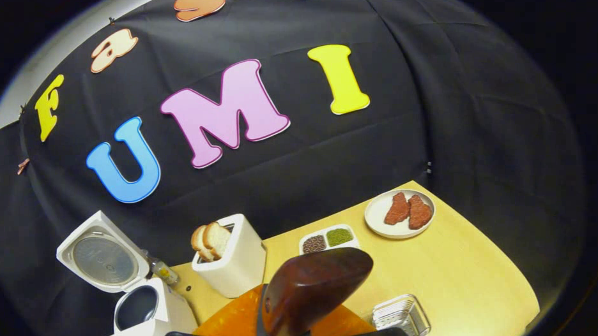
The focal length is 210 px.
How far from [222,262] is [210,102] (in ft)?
1.70

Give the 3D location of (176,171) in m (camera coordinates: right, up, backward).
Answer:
(-0.405, -0.002, -0.596)

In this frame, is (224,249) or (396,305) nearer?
(396,305)

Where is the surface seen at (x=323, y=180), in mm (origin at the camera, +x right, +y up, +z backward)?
(88, -50, -731)

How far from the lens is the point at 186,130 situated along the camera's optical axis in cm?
57.6

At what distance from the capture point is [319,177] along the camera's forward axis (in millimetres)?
724

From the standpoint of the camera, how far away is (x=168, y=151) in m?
0.57

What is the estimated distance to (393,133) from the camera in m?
0.75

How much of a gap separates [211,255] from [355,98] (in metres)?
0.71

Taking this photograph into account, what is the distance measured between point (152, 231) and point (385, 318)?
797mm

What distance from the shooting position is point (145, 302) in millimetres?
326

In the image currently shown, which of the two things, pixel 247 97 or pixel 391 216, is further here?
pixel 247 97

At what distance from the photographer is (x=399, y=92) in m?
0.71

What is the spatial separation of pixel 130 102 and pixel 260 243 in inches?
27.30

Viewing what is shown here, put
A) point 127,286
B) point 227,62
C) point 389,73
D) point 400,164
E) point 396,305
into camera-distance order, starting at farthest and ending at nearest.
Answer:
1. point 400,164
2. point 389,73
3. point 227,62
4. point 127,286
5. point 396,305

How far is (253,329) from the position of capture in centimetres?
6.6

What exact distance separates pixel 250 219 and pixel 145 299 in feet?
1.61

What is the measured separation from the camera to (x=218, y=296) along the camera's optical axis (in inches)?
17.01

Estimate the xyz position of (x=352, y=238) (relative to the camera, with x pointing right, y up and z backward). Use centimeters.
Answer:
(14.5, -20.3, -49.6)

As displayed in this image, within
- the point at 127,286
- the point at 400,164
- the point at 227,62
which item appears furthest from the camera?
the point at 400,164

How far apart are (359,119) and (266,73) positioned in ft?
1.19

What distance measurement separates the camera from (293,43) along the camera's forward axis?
1.902 ft

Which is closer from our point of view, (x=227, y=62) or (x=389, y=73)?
(x=227, y=62)
